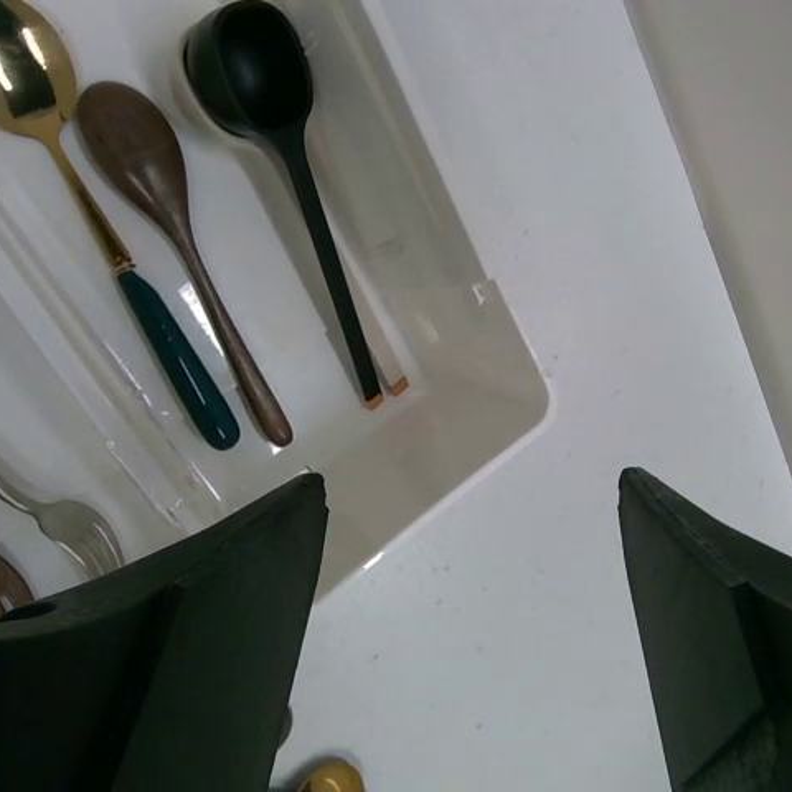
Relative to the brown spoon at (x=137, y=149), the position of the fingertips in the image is lower.
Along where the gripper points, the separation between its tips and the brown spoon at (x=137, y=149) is 0.151 meters.
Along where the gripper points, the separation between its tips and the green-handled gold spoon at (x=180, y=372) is 0.101 meters.
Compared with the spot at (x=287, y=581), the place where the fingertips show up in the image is higher.
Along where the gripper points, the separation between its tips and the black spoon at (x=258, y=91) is 0.167 meters.
